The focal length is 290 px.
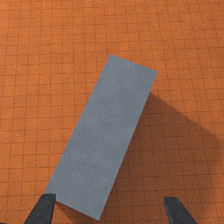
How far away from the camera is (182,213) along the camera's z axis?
0.151 metres

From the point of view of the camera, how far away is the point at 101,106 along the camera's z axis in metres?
0.239

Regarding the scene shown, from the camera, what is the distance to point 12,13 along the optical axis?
31.8cm

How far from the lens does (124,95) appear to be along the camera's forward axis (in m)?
0.244

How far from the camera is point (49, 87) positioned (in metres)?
0.288

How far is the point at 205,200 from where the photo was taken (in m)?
0.259

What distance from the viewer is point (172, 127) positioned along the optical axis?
0.281m

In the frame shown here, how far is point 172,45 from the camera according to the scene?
31.4 cm

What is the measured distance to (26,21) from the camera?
31.5 centimetres
